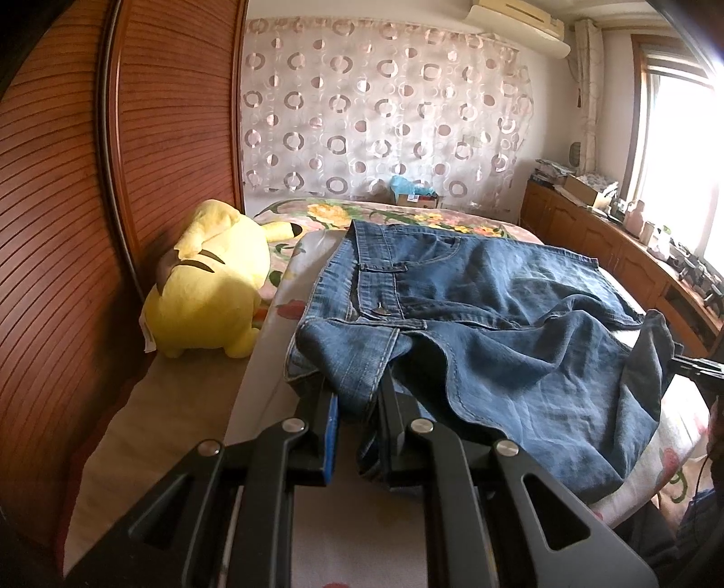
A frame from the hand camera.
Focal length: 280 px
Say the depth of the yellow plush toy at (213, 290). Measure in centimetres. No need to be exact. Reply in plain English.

It's roughly 43 cm from the lens.

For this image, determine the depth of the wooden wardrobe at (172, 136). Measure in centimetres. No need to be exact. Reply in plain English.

About 54 cm from the camera.

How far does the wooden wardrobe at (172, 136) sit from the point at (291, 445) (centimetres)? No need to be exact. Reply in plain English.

Somewhere around 85 cm.

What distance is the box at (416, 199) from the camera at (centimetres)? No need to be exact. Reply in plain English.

Depth: 182 cm.

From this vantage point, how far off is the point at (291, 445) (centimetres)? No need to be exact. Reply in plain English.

Roughly 7 cm from the viewpoint.

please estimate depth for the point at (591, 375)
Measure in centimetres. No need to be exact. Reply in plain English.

The depth is 19 cm.

